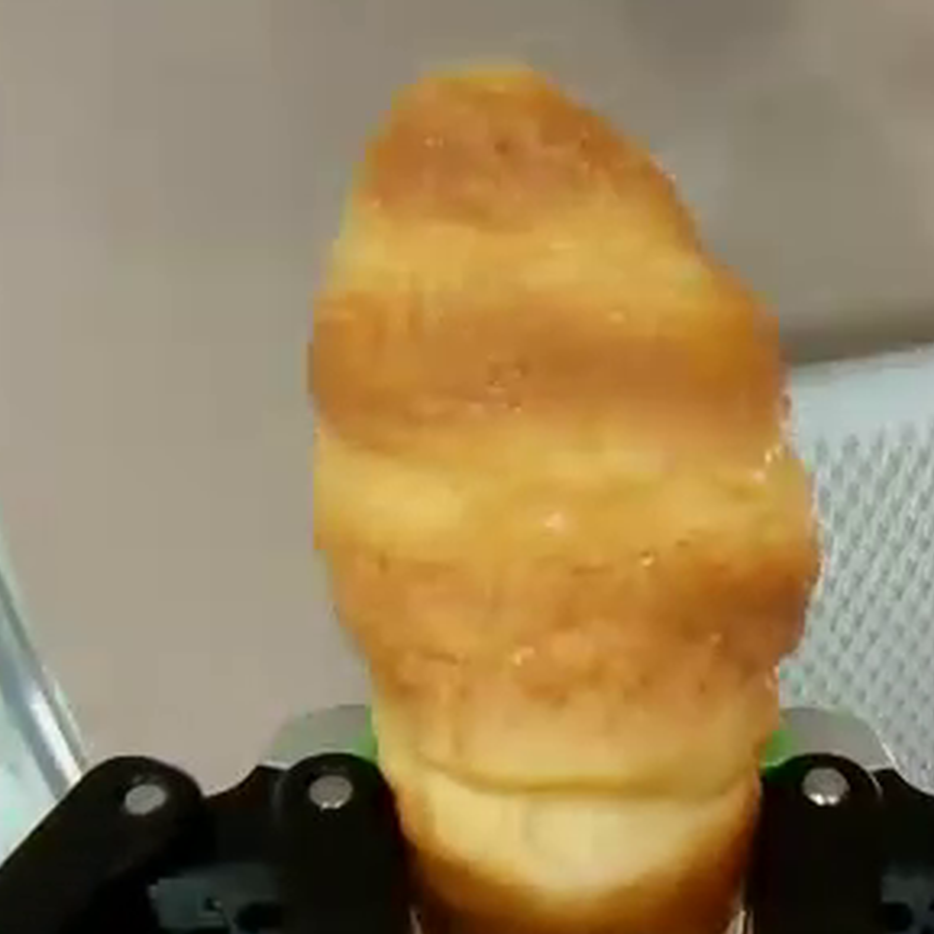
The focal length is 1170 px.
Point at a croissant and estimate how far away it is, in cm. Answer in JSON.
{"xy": [557, 489], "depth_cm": 9.3}
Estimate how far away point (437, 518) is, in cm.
9.4
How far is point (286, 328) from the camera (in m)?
0.292
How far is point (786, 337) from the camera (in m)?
0.300
